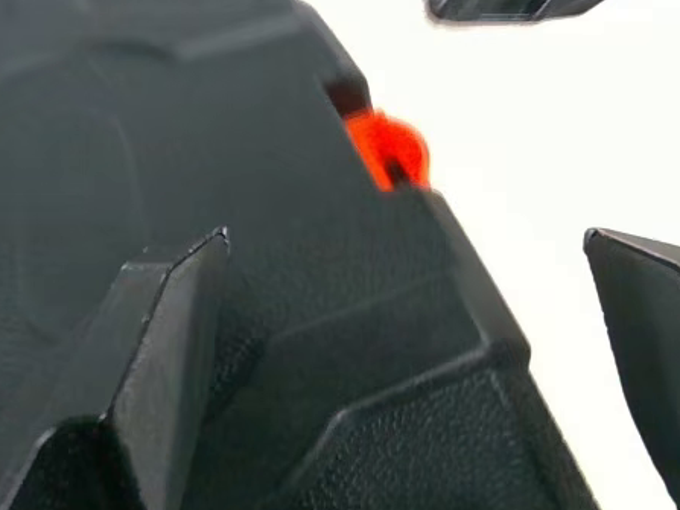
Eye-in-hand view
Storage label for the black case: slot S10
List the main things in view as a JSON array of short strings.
["large black textured object", "orange-red part", "dark gripper fingers", "white surface"]
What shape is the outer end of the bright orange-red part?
Its outer end is rounded.
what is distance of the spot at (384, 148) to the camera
The spot at (384, 148) sits about 0.136 meters away.
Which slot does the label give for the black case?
The label gives slot S10.
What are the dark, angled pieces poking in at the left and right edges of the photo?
Probably the gripper's fingers
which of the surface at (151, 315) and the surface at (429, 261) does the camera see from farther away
The surface at (429, 261) sits farther back.
